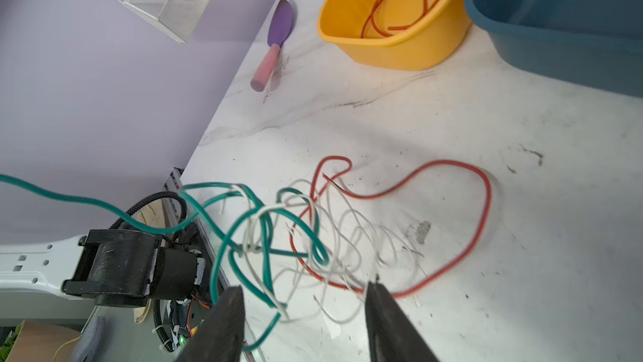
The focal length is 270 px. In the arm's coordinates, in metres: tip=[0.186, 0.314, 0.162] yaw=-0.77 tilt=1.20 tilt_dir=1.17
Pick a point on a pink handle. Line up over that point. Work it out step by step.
Pink handle: at (262, 75)
Spot straight below the gripper: (446, 315)
Offset right in the picture ≈ -0.187 m
Offset up in the picture ≈ 0.331 m
Picture right, in the arm's axes = (cos(yaw), sin(yaw)) = (cos(-0.77), sin(-0.77)) = (0.718, -0.696)
Picture up, in the arm's axes = (-sin(yaw), cos(yaw)) = (0.696, 0.718)
Move = offset right · picture right + offset up · picture up = -0.187 · (0.718, -0.696) + 0.331 · (0.696, 0.718) = (0.096, 0.368) m
Goal = tip + move = (0.186, 0.314) + (0.096, 0.368) = (0.282, 0.682) m
Length of the move = √(0.096² + 0.368²) = 0.380 m
Already lined up (within 0.02 m)? 0.380 ≥ 0.02, so no
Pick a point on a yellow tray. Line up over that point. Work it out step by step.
Yellow tray: at (422, 45)
Spot straight below the gripper: (446, 315)
Offset right in the picture ≈ 0.050 m, ignoring height (the point only appears left of the landing spot because of the viewpoint)
Offset up in the picture ≈ 0.186 m
Picture right, in the arm's axes = (cos(yaw), sin(yaw)) = (cos(-0.77), sin(-0.77)) = (0.718, -0.696)
Picture up, in the arm's axes = (-sin(yaw), cos(yaw)) = (0.696, 0.718)
Move = offset right · picture right + offset up · picture up = 0.050 · (0.718, -0.696) + 0.186 · (0.696, 0.718) = (0.165, 0.099) m
Goal = tip + move = (0.186, 0.314) + (0.165, 0.099) = (0.351, 0.413) m
Length of the move = √(0.165² + 0.099²) = 0.192 m
Already lined up (within 0.02 m)? 0.192 ≥ 0.02, so no
